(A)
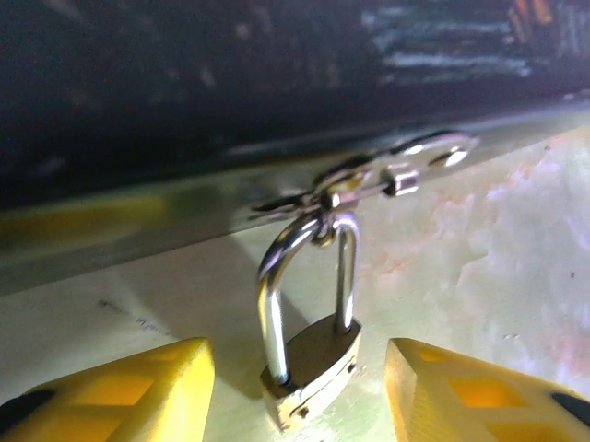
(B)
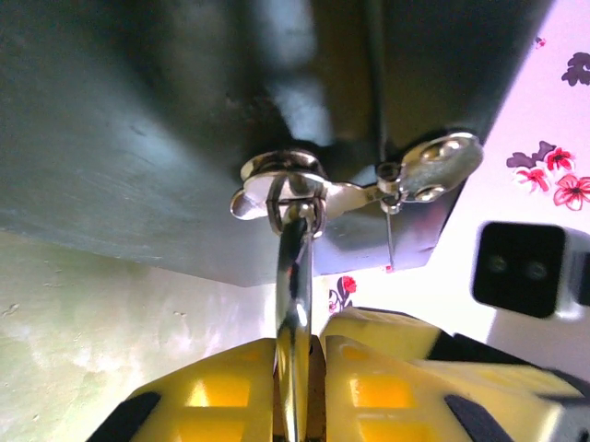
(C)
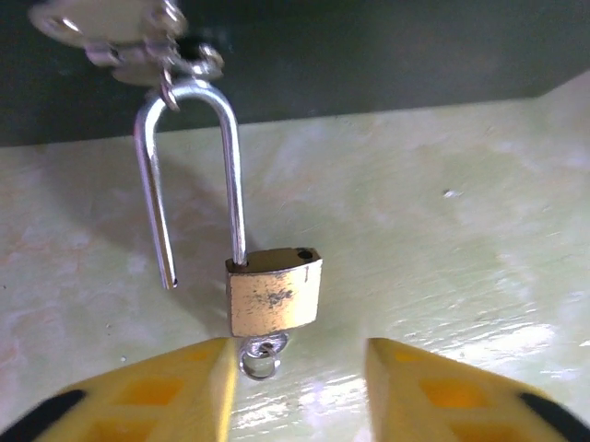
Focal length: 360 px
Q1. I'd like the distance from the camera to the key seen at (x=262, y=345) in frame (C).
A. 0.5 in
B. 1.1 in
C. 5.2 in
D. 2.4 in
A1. C

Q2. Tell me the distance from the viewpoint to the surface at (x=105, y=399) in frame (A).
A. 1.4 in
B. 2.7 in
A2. B

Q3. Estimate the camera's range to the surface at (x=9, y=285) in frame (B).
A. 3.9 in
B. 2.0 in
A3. A

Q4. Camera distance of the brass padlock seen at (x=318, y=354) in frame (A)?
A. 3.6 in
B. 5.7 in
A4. A

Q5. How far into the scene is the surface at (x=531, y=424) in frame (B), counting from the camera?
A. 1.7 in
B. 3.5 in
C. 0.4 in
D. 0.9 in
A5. B

